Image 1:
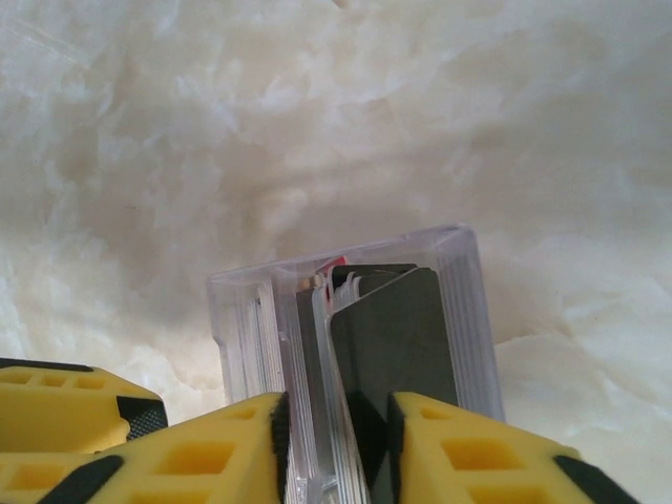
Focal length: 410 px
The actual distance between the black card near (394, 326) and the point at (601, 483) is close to 3 inches.
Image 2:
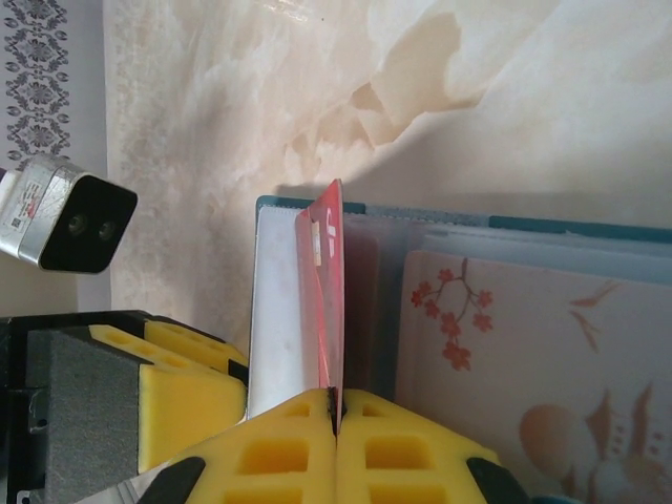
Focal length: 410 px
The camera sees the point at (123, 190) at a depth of 7 inches.
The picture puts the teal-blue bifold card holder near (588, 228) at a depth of 3 inches.
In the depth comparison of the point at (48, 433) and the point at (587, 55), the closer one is the point at (587, 55).
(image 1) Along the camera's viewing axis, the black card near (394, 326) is 5 inches out.
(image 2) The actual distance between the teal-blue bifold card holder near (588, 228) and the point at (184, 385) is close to 5 inches.
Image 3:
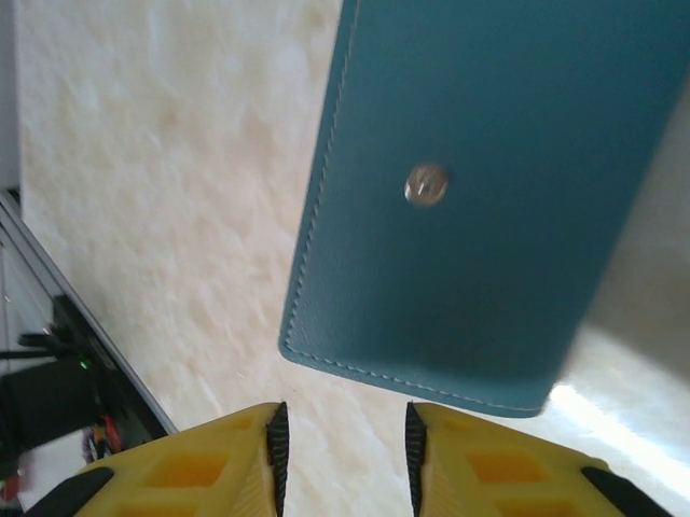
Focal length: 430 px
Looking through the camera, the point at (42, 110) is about 14 inches away.
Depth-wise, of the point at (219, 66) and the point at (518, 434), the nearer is the point at (518, 434).
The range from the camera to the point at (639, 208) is 4 inches.
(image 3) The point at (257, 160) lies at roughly 8 inches from the camera.
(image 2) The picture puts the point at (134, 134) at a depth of 15 inches.
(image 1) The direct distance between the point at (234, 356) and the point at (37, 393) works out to 3 inches.
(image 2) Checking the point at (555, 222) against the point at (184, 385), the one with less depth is the point at (555, 222).
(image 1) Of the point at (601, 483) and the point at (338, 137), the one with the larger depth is the point at (338, 137).
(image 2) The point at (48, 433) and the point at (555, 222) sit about 6 inches from each other.
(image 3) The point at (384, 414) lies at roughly 7 inches from the camera.
